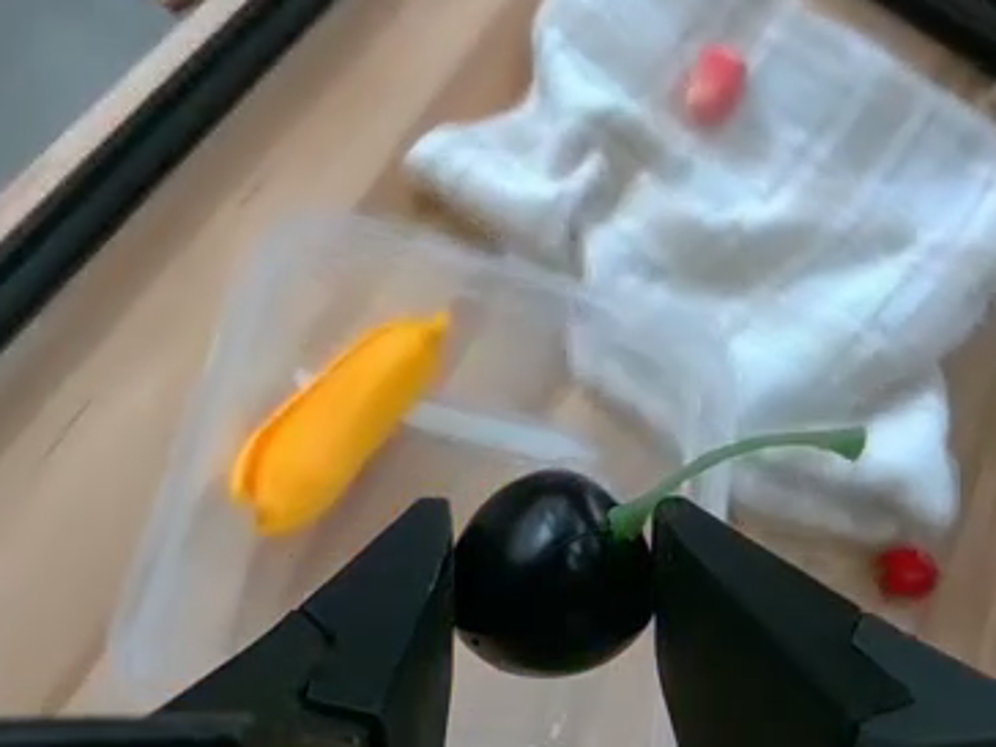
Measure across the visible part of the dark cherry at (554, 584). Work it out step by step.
True span ≈ 2.4 cm
Endpoints: (554, 472), (554, 677)
Span in pixels = 677 - 472 = 205 px
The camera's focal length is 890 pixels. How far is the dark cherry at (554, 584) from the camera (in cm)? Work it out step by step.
Depth = focal length × true span / span in pixels = 890 × 2.4 / 205 = 10.4 cm
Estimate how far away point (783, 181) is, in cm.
39.0
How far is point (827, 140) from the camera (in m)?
0.407
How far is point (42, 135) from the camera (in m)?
1.299
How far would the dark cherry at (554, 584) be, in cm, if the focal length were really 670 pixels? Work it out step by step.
Depth = focal length × true span / span in pixels = 670 × 2.4 / 205 = 7.8 cm
